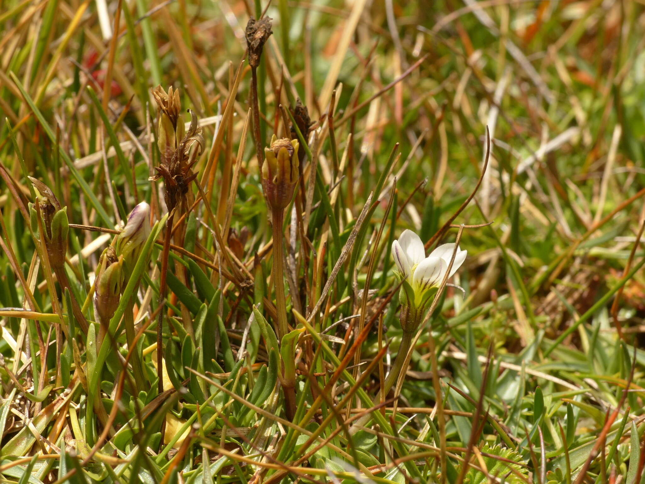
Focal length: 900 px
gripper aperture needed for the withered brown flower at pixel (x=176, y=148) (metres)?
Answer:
0.008 m
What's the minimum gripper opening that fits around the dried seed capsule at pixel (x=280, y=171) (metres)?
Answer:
0.007 m
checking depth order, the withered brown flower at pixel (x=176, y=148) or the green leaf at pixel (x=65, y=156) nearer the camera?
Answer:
the withered brown flower
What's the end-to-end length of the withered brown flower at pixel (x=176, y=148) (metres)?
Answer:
0.023 m
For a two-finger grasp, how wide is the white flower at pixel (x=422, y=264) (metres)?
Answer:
0.013 m
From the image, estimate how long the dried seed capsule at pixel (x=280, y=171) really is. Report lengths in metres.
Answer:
0.013 m
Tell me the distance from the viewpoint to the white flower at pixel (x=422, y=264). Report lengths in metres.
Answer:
0.172 m
